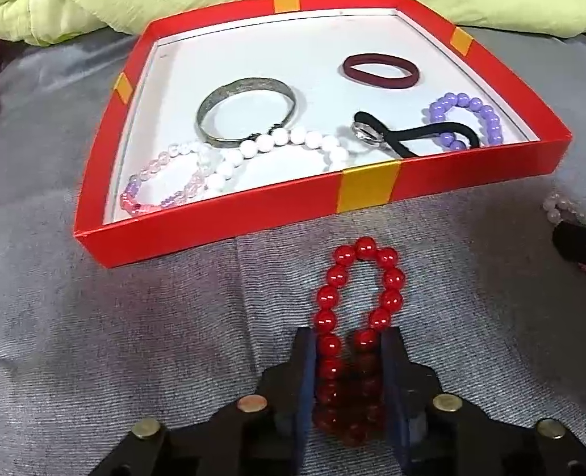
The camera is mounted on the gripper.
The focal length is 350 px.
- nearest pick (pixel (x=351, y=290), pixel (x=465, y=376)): Pixel (x=465, y=376)
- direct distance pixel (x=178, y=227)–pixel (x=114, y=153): 0.093 m
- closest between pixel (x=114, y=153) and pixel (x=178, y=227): Pixel (x=178, y=227)
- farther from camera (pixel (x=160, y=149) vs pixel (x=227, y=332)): Pixel (x=160, y=149)
